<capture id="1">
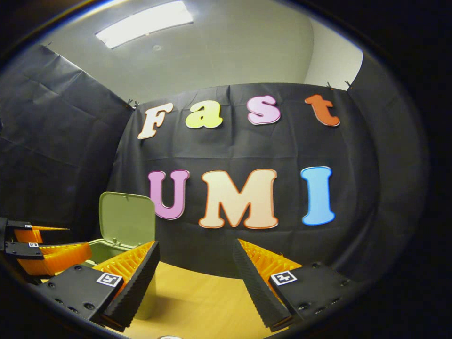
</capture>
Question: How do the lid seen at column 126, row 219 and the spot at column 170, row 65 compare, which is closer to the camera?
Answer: the lid seen at column 126, row 219

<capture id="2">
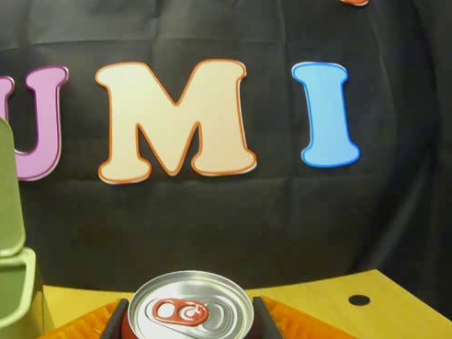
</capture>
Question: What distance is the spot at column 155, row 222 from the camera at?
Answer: 63.0 centimetres

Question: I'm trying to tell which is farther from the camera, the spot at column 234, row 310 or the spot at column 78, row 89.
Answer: the spot at column 78, row 89

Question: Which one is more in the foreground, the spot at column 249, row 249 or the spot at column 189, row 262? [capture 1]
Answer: the spot at column 249, row 249

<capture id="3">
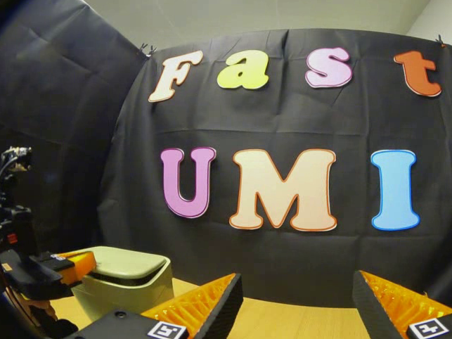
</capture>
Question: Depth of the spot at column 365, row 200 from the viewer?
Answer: 59.9 centimetres

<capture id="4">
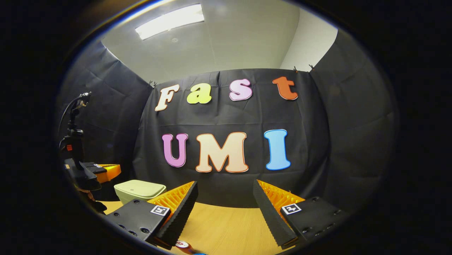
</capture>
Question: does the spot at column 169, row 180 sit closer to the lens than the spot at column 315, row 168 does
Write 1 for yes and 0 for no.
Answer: 0

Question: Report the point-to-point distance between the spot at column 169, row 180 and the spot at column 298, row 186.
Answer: 98.5 centimetres

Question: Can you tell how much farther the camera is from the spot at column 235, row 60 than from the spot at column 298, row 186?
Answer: 155.9 centimetres

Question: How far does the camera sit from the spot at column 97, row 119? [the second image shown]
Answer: 57.8 centimetres

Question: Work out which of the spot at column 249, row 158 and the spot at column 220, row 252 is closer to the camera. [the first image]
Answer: the spot at column 220, row 252

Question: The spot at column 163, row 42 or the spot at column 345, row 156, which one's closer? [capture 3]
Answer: the spot at column 345, row 156

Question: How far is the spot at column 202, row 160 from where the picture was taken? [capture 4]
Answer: 76.1 centimetres

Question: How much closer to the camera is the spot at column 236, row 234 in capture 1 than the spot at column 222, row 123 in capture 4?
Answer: 20.6 centimetres

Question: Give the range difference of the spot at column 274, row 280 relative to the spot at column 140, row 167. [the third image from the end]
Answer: 10.5 centimetres

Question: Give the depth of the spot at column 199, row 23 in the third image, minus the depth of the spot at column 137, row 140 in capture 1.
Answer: 116.6 centimetres

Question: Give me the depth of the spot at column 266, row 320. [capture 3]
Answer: 55.5 centimetres

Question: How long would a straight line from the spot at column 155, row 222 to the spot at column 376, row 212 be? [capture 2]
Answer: 54.3 centimetres

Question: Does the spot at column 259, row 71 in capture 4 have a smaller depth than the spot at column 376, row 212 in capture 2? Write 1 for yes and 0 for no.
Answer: 0

